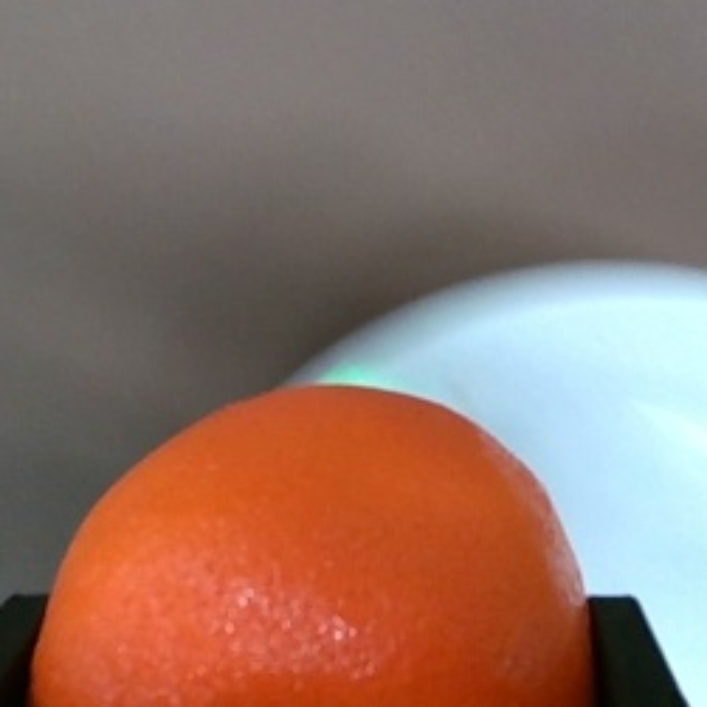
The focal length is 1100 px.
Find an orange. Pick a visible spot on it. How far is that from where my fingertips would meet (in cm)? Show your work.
Where the fingertips would meet: pixel (323, 636), depth ~ 16.4 cm
Orange: pixel (311, 660), depth ~ 11.6 cm
Ahead = object depth - fingertip depth = 11.6 - 16.4 = -4.8 cm
Right of the fingertips ~ 0.2 cm
Down from the fingertips ~ -1.6 cm
Distance = sqrt(ahead**2 + right**2 + down**2) = sqrt((-4.8)**2 + 0.2**2 + (-1.6)**2) = 5.1 cm
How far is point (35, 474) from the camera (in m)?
0.299
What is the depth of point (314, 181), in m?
0.282
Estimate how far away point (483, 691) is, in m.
0.118
